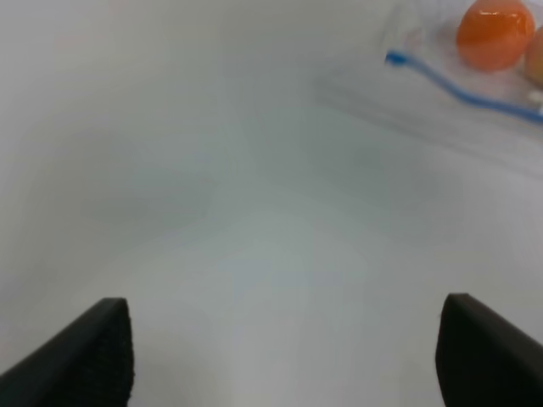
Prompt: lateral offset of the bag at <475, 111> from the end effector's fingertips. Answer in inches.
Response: With respect to the gripper tips, the lateral displacement of the bag at <475, 111> is 7.2 in to the right.

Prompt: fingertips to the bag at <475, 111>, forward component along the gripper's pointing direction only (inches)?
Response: The fingertips would draw even with the bag at <475, 111> after a forward move of 14.8 in.

